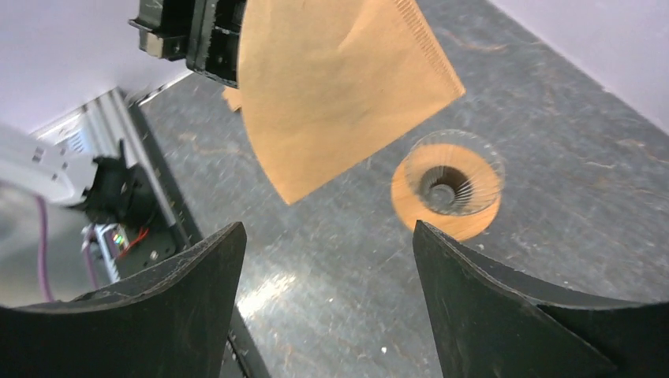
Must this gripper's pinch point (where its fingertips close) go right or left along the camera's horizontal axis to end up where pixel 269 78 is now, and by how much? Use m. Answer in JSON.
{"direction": "left", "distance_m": 0.028}

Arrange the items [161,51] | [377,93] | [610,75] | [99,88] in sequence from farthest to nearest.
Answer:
[99,88]
[610,75]
[377,93]
[161,51]

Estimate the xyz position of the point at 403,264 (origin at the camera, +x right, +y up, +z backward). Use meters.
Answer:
(0.104, -0.110, -0.503)

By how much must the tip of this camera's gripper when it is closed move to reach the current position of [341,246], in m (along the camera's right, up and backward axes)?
(0.014, -0.071, -0.375)

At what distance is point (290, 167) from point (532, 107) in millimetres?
546

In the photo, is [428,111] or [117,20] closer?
[428,111]

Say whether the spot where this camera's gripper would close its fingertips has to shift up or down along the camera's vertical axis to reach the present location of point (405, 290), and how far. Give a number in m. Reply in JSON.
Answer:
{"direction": "down", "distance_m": 0.127}

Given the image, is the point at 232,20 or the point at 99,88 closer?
the point at 232,20

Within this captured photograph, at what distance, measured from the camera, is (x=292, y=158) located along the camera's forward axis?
0.186 m

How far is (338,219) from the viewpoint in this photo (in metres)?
0.542

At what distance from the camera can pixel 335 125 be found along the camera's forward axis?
0.177 meters

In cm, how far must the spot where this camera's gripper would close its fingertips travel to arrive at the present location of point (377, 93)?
7.4

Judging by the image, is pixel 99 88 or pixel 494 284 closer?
pixel 494 284

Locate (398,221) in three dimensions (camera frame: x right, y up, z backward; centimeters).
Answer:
(10.2, -5.0, -52.8)

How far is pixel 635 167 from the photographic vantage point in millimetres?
515

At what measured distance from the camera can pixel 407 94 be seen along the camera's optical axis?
0.572ft

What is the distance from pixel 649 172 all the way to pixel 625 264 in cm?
15.8

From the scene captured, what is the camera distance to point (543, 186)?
52.1 cm

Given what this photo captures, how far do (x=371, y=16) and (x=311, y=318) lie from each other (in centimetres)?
43.1

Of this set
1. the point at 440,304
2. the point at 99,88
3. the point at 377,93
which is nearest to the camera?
the point at 440,304

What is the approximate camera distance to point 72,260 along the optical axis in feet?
1.866

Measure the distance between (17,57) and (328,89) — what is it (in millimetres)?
705

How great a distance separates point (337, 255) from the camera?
0.520 m

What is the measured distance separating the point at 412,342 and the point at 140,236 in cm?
45.6

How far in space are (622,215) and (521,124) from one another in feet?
0.641

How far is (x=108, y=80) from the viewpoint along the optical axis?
2.289ft

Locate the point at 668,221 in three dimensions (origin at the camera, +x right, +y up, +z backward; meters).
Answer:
(0.477, -0.046, -0.480)
